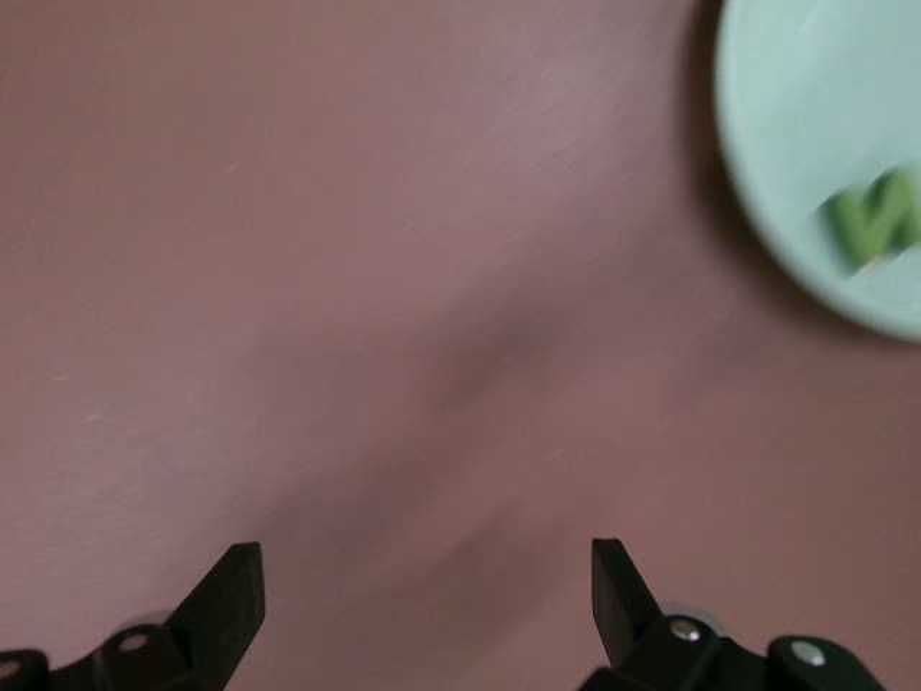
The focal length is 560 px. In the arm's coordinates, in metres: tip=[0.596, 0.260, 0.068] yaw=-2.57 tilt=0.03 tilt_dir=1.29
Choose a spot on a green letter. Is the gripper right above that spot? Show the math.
Green letter: at (877, 216)
Going straight down, the gripper lands at: (440, 468)
Error right in the image ≈ 0.168 m
Error up in the image ≈ 0.101 m
Image right, in the arm's axes = (cos(yaw), sin(yaw)) = (cos(-2.57), sin(-2.57)) = (-0.841, -0.541)
Image up, in the arm's axes = (-sin(yaw), cos(yaw)) = (0.541, -0.841)
Move = error right * image right + error up * image up = 0.168 * (-0.841, -0.541) + 0.101 * (0.541, -0.841) = (-0.087, -0.176) m
Target = tip + move = (0.596, 0.260) + (-0.087, -0.176) = (0.509, 0.084) m
Length of the move = sqrt((-0.087)^2 + (-0.176)^2) = 0.196 m
Lined up (within 0.02 m)? 0.196 >= 0.02, so no
